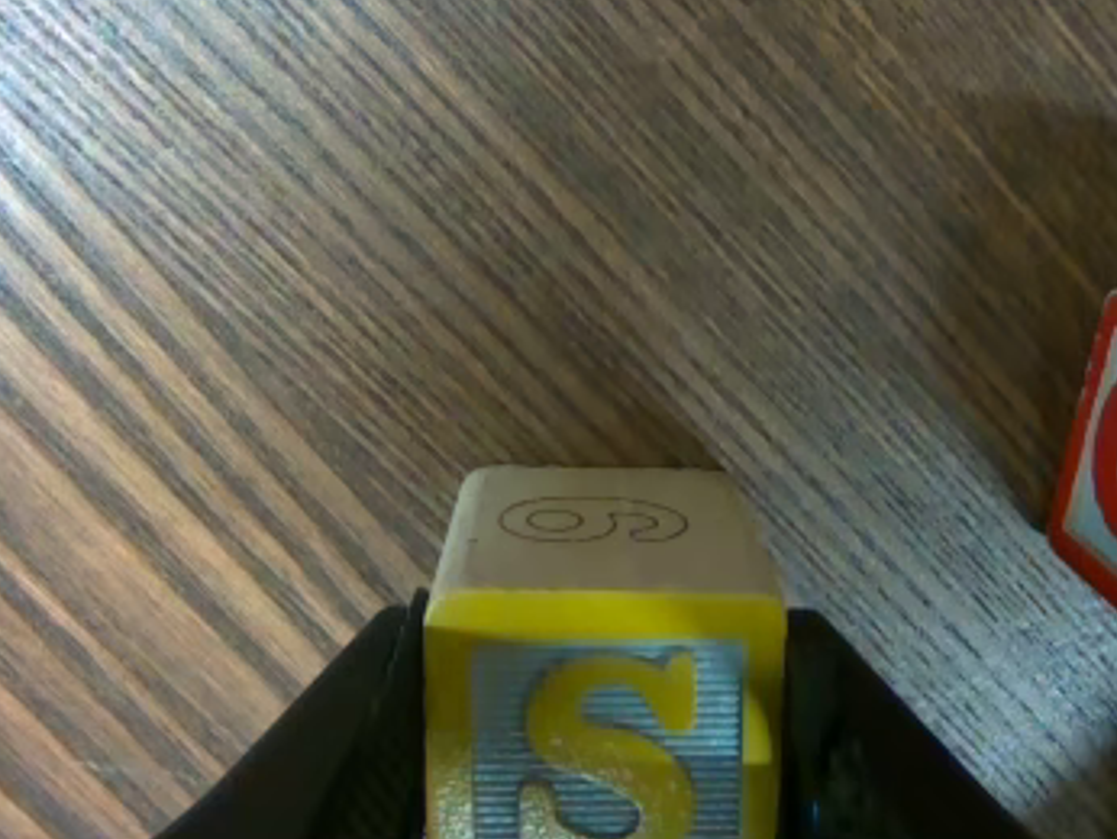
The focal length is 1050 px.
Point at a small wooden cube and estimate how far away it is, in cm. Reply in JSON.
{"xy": [602, 637], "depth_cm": 8.3}
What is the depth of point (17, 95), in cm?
10.5
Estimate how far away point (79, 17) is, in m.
0.104
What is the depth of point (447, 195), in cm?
10.8
